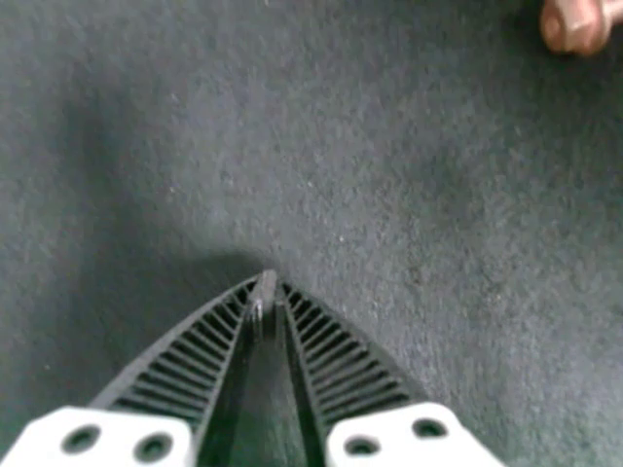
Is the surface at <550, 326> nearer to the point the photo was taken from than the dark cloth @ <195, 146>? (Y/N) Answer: Y
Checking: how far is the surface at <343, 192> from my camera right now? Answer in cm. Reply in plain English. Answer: The estimated depth of the surface at <343, 192> from the camera is 13.9 centimetres.
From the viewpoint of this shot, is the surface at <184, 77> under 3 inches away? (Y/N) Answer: N
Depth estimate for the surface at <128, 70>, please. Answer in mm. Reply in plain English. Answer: The z-distance from the camera to the surface at <128, 70> is 155 millimetres.
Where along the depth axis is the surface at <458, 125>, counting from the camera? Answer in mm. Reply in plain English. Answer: The distance between the lens and the surface at <458, 125> is 133 millimetres.
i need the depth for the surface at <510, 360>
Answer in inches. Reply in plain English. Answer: The surface at <510, 360> sits 5.0 inches from the camera.
